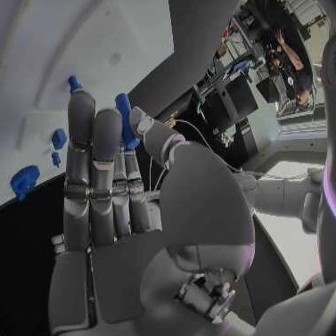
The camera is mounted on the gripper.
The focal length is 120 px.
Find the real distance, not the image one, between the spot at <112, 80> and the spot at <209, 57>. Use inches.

about 13.0 in

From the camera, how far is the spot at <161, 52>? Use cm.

about 15.7 cm

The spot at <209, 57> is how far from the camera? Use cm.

about 30.9 cm

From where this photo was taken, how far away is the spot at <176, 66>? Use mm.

about 241 mm

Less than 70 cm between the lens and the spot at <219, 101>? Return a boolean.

false

